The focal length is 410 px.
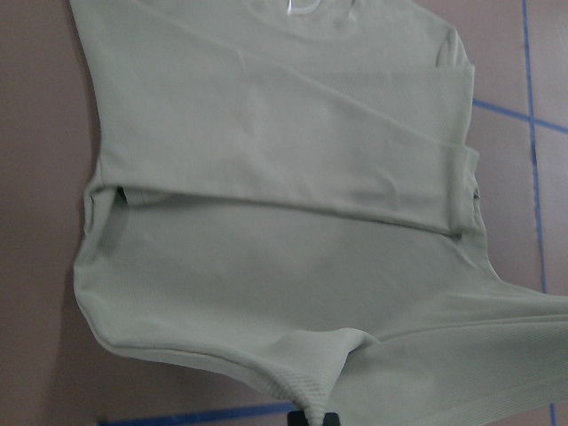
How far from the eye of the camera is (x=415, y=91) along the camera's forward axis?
22.14 inches

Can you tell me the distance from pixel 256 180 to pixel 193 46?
0.504 ft

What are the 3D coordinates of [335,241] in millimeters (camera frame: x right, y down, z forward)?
(60, 31, 484)

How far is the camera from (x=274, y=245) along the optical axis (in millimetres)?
449

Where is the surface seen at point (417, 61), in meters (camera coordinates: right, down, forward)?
(0.185, -0.214, 0.575)

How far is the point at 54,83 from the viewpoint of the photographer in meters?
0.374

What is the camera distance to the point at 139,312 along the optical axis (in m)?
0.373

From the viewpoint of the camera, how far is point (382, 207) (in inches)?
20.48

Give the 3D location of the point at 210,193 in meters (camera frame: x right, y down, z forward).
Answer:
(-0.076, -0.023, 0.423)

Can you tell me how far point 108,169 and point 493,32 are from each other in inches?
24.62

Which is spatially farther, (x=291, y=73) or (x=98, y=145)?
(x=291, y=73)

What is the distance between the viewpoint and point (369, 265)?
0.500 m

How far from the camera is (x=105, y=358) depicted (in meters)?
0.363

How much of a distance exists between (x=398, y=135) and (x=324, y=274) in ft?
0.702

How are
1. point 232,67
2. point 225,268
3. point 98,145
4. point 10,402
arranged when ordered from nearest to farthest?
1. point 10,402
2. point 98,145
3. point 225,268
4. point 232,67

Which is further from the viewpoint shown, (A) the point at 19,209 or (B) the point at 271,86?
(B) the point at 271,86

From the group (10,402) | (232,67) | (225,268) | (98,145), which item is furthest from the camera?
(232,67)

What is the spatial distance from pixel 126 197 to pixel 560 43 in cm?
80.3

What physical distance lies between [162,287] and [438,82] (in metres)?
0.465

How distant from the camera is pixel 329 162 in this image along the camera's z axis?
0.494 meters

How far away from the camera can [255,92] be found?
0.460m

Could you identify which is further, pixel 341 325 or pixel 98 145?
pixel 341 325

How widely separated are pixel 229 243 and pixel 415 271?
0.252m
